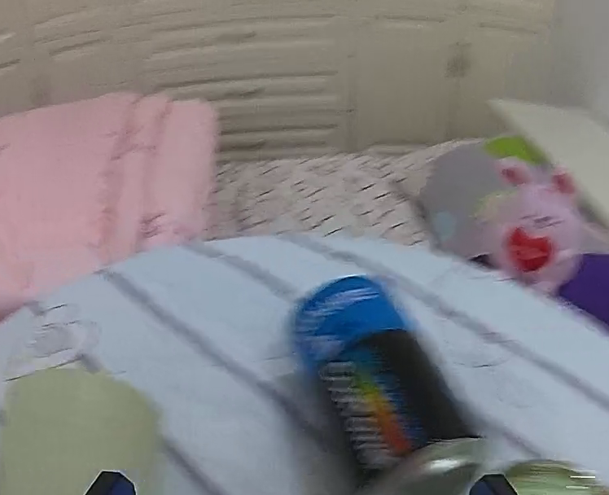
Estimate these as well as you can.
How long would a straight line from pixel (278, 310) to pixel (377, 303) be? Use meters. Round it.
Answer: 0.10 m
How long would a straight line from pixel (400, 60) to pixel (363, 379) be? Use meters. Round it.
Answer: 1.78 m
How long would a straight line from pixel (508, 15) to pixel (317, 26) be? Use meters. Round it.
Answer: 0.72 m
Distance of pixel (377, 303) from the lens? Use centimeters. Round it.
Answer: 24 cm
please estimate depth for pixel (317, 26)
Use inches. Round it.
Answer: 67 in
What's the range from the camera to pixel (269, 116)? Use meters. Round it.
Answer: 1.88 m
